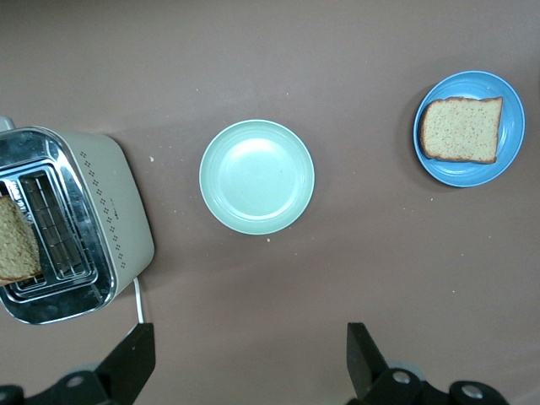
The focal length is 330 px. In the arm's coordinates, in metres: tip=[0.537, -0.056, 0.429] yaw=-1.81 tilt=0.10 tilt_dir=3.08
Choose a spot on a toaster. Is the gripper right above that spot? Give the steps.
Toaster: at (110, 212)
Spot straight below the gripper: (262, 197)
Offset right in the picture ≈ -0.210 m
Offset up in the picture ≈ 0.004 m
Picture right, in the arm's axes = (cos(yaw), sin(yaw)) = (cos(-1.81), sin(-1.81)) = (-0.237, -0.972)
Picture up, in the arm's axes = (-sin(yaw), cos(yaw)) = (0.972, -0.237)
Move = offset right × picture right + offset up × picture up = -0.210 × (-0.237, -0.972) + 0.004 × (0.972, -0.237) = (0.054, 0.203) m
Goal = tip + move = (0.537, -0.056) + (0.054, 0.203) = (0.591, 0.147) m
Distance to move = √(0.054² + 0.203²) = 0.210 m
Lined up (within 0.02 m)? 0.210 ≥ 0.02, so no
